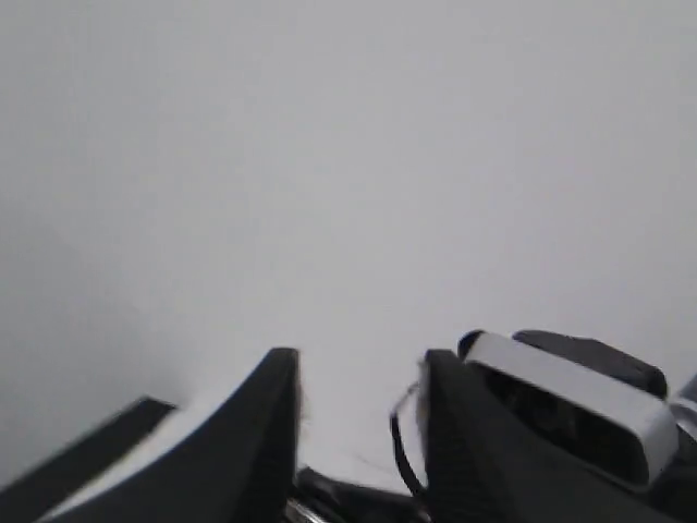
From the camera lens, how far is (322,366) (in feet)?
2.311

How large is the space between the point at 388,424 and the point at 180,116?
0.473 m

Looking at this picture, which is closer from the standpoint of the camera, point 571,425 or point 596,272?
point 571,425

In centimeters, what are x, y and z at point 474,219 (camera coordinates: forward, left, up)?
(59.1, -13.7, 2.1)

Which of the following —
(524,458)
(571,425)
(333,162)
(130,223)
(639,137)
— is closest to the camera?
(524,458)

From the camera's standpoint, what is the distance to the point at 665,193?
1.718 feet

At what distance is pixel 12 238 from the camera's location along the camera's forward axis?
80.6 cm

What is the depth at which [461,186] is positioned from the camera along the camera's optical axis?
58.7 centimetres

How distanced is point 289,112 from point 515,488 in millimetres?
596

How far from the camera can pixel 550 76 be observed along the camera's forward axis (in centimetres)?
53.0

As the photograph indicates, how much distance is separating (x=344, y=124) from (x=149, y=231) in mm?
320

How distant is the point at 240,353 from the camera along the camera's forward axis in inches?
29.29

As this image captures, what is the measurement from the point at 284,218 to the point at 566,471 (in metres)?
0.607

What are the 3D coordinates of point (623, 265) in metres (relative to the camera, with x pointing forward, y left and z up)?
(0.554, -0.280, -0.028)

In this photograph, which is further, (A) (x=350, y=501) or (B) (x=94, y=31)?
(B) (x=94, y=31)

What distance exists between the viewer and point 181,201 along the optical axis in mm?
709

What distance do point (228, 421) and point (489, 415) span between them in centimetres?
4.2

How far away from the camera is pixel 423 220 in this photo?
0.611m

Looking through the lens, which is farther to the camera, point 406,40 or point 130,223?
point 130,223

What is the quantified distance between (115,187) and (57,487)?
37.3 cm

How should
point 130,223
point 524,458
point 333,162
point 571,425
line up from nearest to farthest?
point 524,458 → point 571,425 → point 333,162 → point 130,223

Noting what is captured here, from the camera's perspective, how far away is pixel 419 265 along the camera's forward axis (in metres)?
0.626

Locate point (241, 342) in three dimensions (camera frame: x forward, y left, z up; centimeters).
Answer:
(73.8, 14.9, -14.3)
